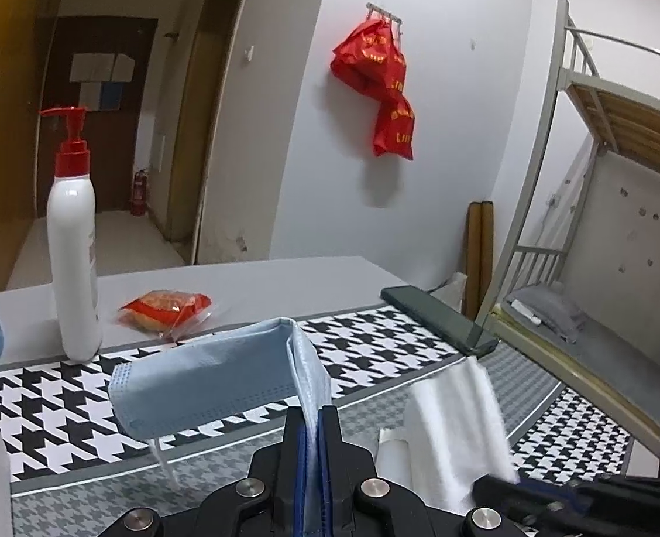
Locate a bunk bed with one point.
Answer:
(639, 132)

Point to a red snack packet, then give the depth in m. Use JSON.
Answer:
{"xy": [168, 311], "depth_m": 0.300}

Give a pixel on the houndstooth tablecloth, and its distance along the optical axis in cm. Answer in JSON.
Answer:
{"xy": [74, 402], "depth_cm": 19.6}

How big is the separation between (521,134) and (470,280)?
1080 millimetres

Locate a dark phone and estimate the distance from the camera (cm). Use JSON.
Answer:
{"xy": [437, 320], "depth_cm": 43.5}

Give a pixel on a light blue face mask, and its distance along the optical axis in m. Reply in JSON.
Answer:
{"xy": [215, 379], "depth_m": 0.131}

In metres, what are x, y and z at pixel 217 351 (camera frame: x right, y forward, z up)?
(-0.042, 0.129, -0.031)

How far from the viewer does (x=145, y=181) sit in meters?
3.156

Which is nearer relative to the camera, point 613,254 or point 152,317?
point 152,317

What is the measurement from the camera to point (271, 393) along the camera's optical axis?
5.53 inches

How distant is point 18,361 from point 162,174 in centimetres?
289.9

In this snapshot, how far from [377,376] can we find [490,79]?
2159 mm

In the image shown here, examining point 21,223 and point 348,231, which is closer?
point 348,231

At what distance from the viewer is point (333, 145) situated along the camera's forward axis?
1.394 meters

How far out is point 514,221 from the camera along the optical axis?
4.133 feet

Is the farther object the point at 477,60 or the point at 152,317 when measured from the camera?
the point at 477,60

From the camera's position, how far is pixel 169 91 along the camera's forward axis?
2660 mm

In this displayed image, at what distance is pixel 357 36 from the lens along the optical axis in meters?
1.170

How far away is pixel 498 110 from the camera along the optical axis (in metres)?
1.968

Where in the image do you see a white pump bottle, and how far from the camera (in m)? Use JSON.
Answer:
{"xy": [74, 267], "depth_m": 0.212}

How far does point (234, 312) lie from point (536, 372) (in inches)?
14.81

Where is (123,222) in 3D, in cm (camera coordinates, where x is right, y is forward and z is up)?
(-188.0, 291.7, 48.7)

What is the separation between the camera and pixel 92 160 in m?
2.865
